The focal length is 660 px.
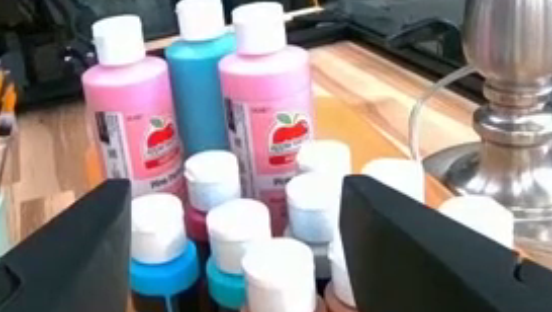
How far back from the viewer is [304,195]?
29.3 centimetres

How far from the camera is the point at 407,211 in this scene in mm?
93

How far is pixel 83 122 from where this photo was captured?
670 millimetres

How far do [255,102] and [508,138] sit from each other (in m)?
0.14

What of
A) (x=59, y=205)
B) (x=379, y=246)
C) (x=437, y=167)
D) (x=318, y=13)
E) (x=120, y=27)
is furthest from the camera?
(x=318, y=13)

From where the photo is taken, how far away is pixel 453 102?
24.39 inches

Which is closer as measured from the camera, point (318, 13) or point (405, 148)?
point (405, 148)

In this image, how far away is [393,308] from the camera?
91 millimetres

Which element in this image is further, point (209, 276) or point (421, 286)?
point (209, 276)

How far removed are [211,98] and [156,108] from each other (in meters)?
0.04

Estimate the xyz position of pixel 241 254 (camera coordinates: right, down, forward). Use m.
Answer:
(-0.015, 0.040, 0.276)

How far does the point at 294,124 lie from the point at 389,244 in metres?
0.26

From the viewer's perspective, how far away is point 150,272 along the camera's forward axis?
0.974 feet

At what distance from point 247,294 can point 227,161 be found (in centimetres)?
9.2

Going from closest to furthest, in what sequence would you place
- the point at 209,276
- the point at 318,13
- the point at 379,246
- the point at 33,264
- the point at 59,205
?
1. the point at 33,264
2. the point at 379,246
3. the point at 209,276
4. the point at 59,205
5. the point at 318,13

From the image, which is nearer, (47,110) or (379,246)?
(379,246)

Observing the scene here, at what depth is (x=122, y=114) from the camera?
0.35 metres

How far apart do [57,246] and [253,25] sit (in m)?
0.28

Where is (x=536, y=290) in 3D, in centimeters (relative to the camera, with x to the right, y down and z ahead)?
(2.6, 1.3, 7.2)

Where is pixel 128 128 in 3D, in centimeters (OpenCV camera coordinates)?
(-8.2, -1.5, 35.5)

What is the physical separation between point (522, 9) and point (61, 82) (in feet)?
1.79

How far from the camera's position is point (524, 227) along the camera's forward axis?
370 mm

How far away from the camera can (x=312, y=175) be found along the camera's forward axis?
0.30 m
